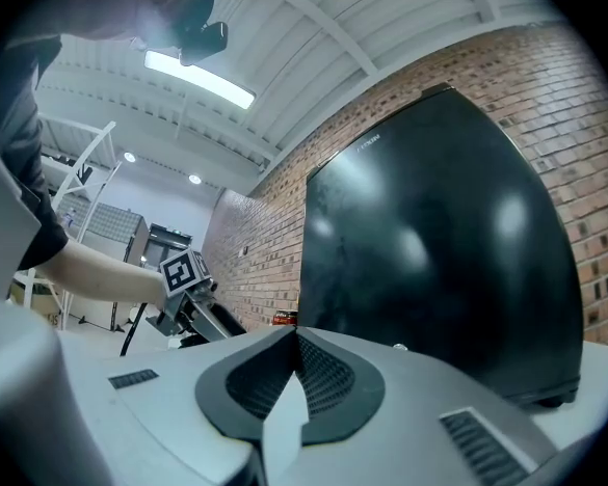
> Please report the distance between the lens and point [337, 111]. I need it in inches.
about 48.0 inches
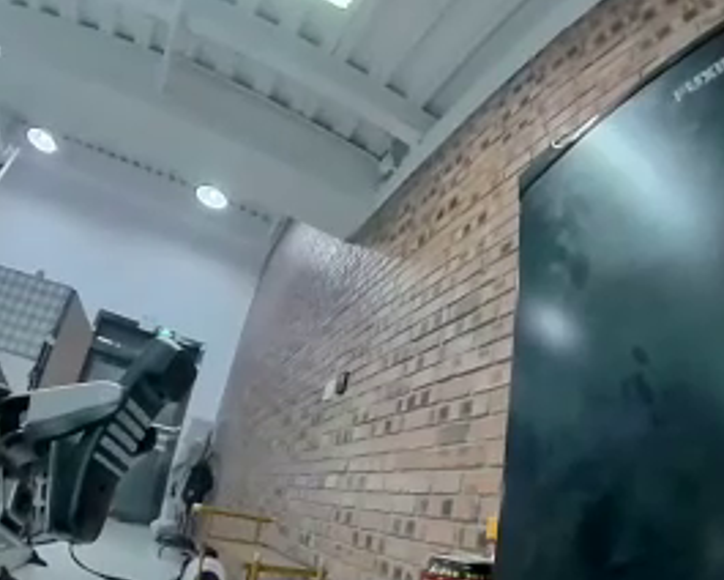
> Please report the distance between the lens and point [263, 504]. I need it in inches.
about 87.4 inches
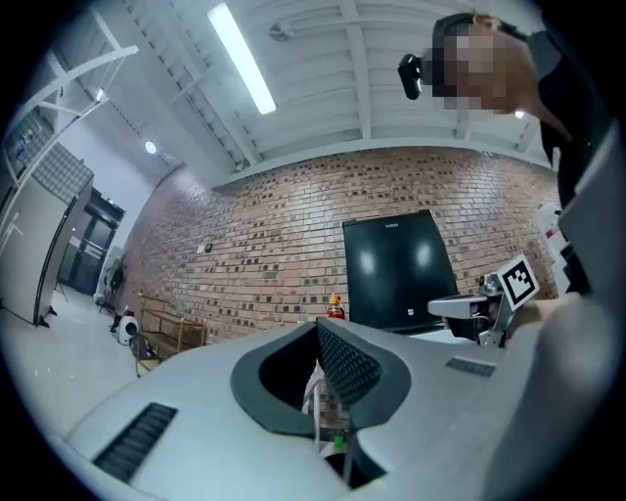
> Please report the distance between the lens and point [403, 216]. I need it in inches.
about 22.9 inches
